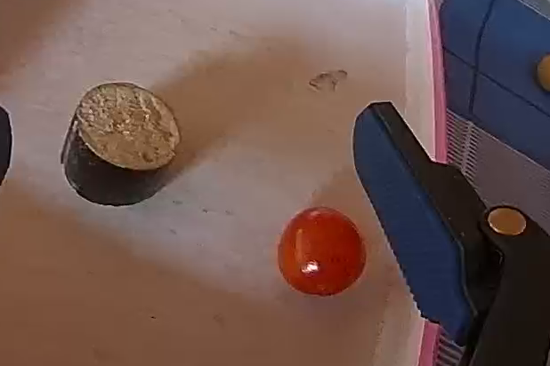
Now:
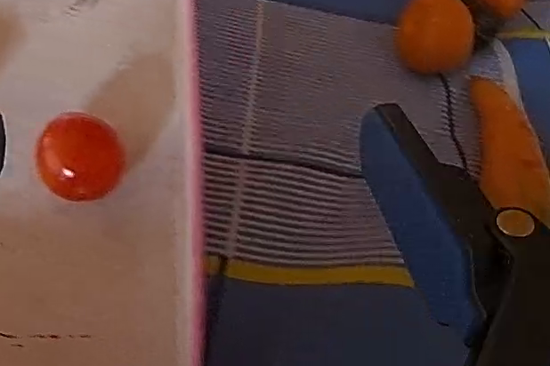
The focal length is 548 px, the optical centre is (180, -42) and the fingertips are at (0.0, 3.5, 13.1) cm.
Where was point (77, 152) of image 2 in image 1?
[328, 248]
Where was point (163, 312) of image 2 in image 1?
out of view
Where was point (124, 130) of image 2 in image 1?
[365, 235]
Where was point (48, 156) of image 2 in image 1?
[298, 245]
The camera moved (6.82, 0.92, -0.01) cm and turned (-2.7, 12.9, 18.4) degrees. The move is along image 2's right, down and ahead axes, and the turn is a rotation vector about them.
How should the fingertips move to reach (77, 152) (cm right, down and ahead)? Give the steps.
Same point in image 1: (328, 248)
Lens distortion: too large to triangulate
Depth by eye ≈ 15.5 cm
Right of the camera ≈ -3.1 cm
Down from the camera ≈ 5.8 cm
From the fingertips = (right, down, depth) - fingertips = (-3.1, 5.8, 15.5) - (0.0, 3.5, 13.1) = (-3.1, 2.3, 2.4) cm
Is that point where the fingertips would close? no
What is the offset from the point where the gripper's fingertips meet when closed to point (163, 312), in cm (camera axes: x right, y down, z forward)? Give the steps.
Same point in image 1: out of view, so can't triangulate
Depth by eye ≈ 13.3 cm
Right of the camera ≈ -0.5 cm
Down from the camera ≈ 10.1 cm
From the fingertips = (right, down, depth) - fingertips = (-0.5, 10.1, 13.3) - (0.0, 3.5, 13.1) = (-0.5, 6.6, 0.2) cm
Is that point where the fingertips would close? no
